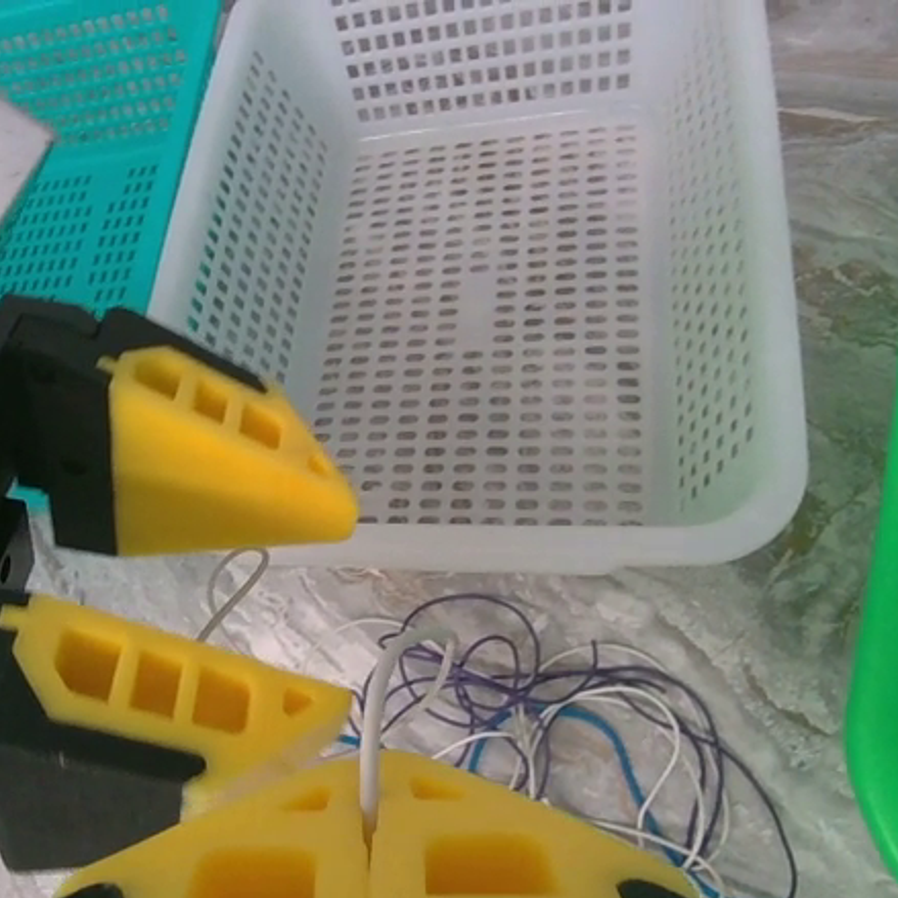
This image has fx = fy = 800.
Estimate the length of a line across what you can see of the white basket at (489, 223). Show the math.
Real span ~ 26.4 cm
Edges: (156, 286), (790, 286)
Apparent span = 790 - 156 = 634 px
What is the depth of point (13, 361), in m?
0.160
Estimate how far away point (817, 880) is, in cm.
30.1
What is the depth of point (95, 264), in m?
0.537
